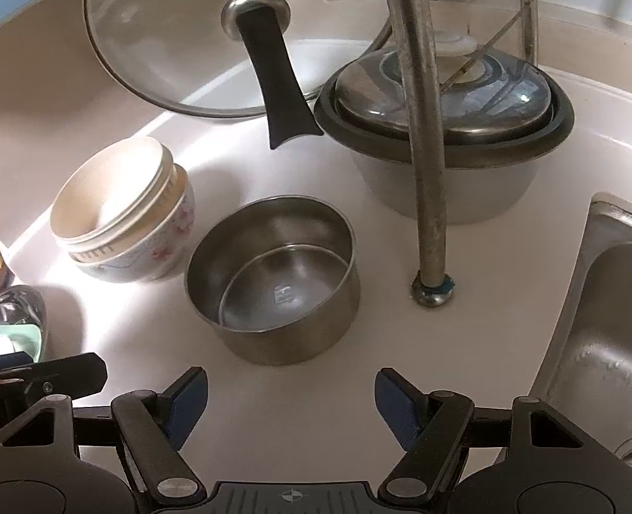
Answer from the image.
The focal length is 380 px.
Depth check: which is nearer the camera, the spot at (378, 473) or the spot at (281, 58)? The spot at (378, 473).
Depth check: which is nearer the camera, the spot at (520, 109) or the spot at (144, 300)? The spot at (520, 109).
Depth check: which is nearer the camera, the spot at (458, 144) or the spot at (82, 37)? The spot at (458, 144).
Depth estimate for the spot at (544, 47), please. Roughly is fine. 31 centimetres.
